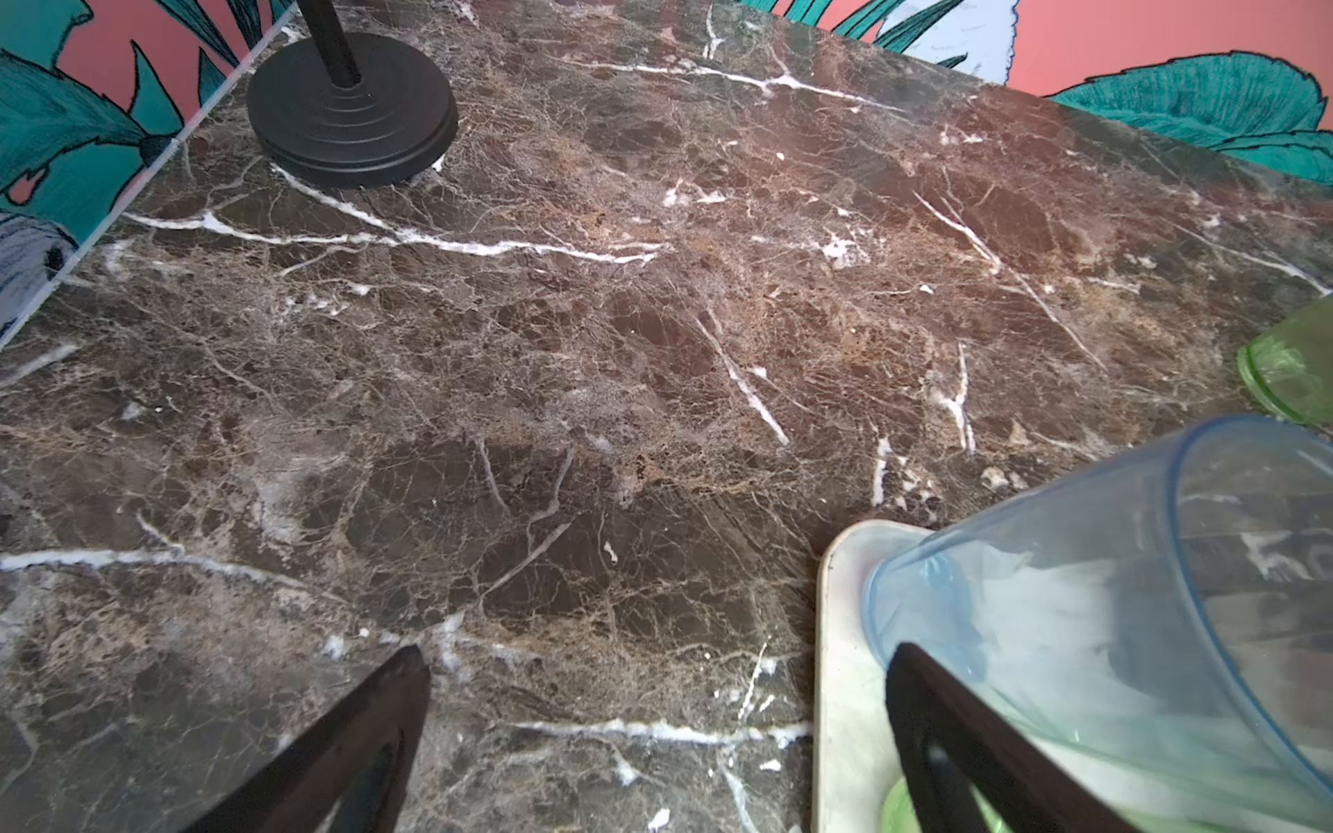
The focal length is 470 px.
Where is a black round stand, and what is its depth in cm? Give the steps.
Location: (354, 111)
Edges: (265, 61), (438, 158)
Span in pixels = sqrt((438 - 265)^2 + (158 - 61)^2) = 198 px
Real span ≈ 11.3 cm
Distance = focal length * real span / span in pixels = 470 * 11.3 / 198 = 26.8 cm
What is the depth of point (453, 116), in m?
0.302
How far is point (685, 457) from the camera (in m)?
0.242
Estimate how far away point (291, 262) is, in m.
0.250
